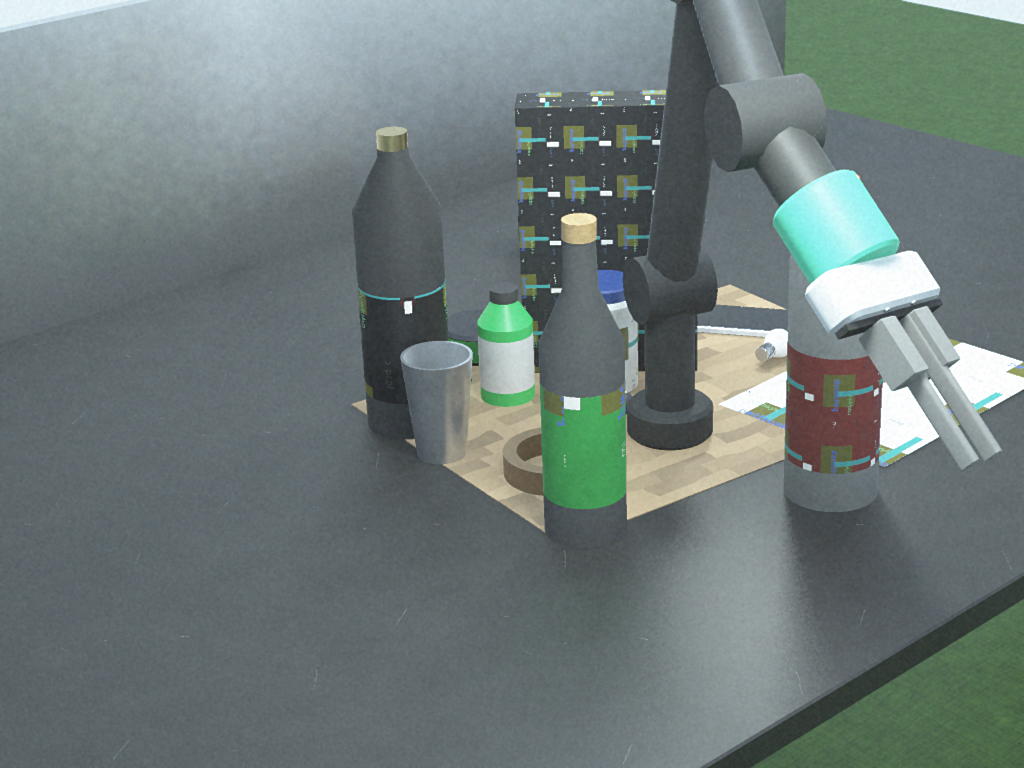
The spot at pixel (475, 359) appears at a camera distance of 6.9 ft.
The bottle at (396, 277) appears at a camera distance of 6.1 ft.
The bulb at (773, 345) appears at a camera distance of 6.8 ft.
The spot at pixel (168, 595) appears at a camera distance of 5.5 ft.
